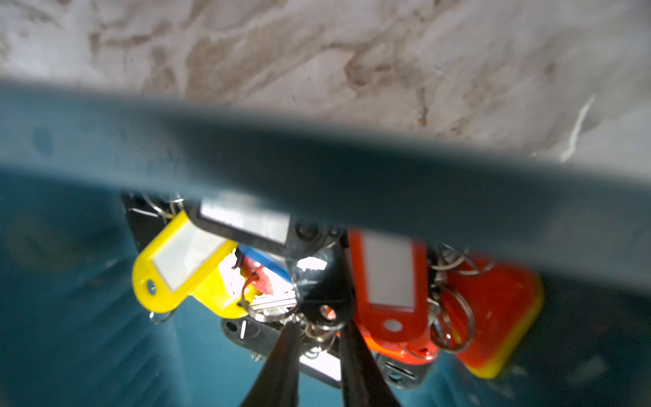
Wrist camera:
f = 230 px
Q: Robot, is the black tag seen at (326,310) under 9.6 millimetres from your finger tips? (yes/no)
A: no
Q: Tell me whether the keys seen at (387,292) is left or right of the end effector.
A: With the gripper as reference, the keys seen at (387,292) sits to the right.
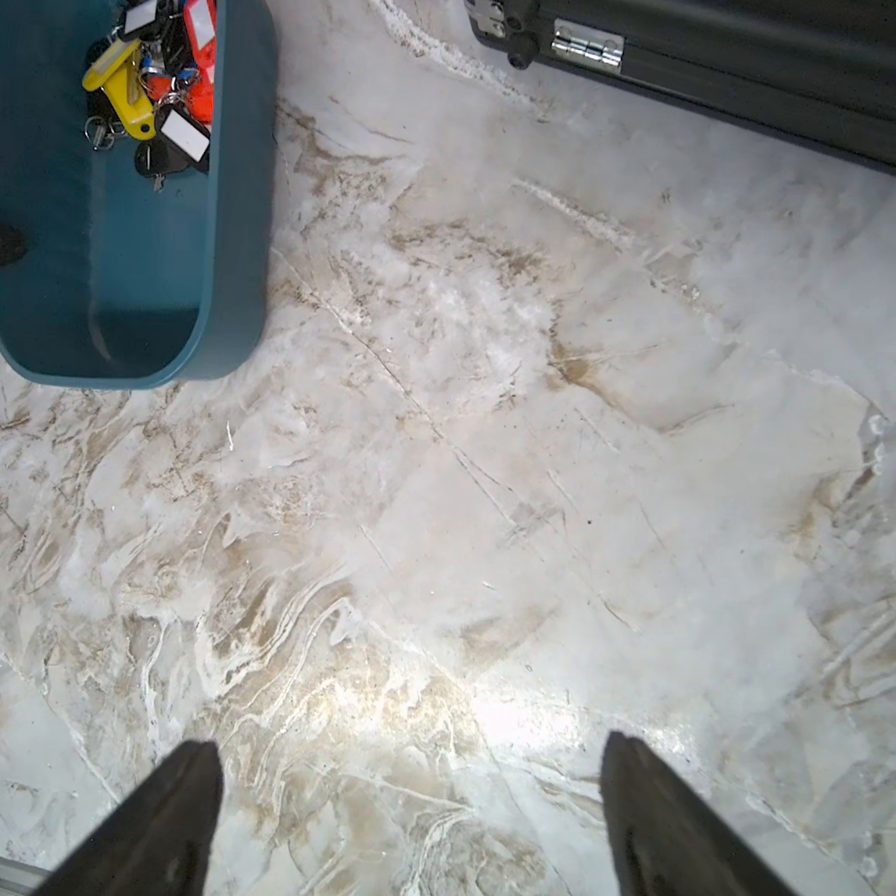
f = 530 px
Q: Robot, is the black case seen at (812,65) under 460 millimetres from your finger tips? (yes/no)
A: yes
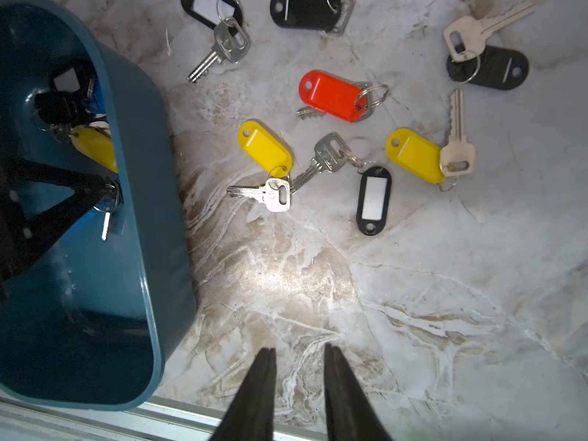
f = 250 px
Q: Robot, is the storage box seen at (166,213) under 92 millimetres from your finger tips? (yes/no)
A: no
